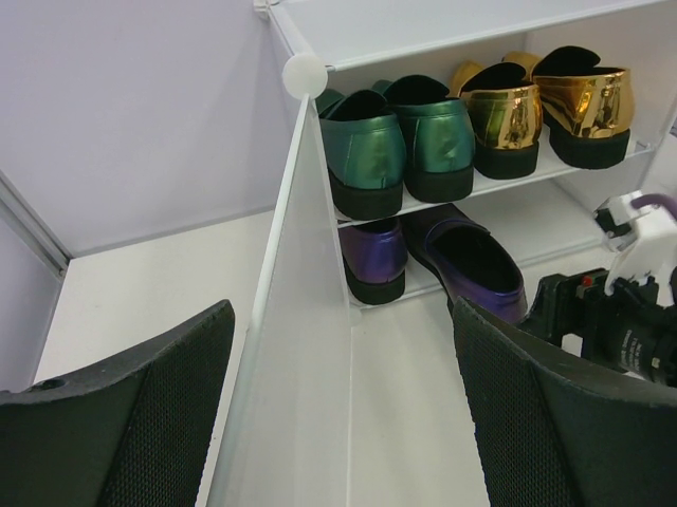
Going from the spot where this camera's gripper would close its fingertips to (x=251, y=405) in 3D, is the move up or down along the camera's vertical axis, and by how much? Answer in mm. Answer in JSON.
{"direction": "down", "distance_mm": 34}

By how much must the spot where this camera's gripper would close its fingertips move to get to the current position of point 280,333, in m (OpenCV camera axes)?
(-0.028, 0.018, 0.047)

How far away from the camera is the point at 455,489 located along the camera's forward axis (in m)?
0.401

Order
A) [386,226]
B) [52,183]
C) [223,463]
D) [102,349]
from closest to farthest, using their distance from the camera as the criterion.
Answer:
[223,463] < [386,226] < [102,349] < [52,183]

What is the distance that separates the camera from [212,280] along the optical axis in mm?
627

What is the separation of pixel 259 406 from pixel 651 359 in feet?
0.930

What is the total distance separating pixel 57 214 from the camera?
2.184 ft

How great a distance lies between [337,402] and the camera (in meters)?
0.389

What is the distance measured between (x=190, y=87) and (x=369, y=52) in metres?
0.349

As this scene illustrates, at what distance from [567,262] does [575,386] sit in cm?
57.4

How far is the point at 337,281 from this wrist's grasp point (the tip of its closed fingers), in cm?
30.9

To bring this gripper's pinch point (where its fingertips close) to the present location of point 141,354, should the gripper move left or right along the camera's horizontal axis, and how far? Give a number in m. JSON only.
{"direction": "left", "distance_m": 0.045}

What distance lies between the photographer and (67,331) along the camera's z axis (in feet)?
1.940

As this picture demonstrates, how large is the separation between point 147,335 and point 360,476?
1.133 ft

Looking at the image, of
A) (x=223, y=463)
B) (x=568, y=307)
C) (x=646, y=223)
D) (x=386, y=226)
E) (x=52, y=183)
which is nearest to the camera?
(x=223, y=463)

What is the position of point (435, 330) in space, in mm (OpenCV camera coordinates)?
(116, 95, 527)

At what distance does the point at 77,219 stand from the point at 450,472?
670 mm

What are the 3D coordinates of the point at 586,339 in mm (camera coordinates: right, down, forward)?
(194, 67, 330)

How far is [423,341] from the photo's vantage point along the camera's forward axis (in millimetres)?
517

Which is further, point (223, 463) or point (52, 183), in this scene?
point (52, 183)

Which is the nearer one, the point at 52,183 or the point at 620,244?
the point at 620,244

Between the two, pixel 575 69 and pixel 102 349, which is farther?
pixel 102 349

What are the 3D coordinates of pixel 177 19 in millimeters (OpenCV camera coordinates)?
(-218, -309, 536)

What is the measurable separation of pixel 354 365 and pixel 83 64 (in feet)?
1.735

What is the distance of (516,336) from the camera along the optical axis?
0.342ft

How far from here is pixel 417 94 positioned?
48.4cm

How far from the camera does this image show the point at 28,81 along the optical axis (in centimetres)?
53.9
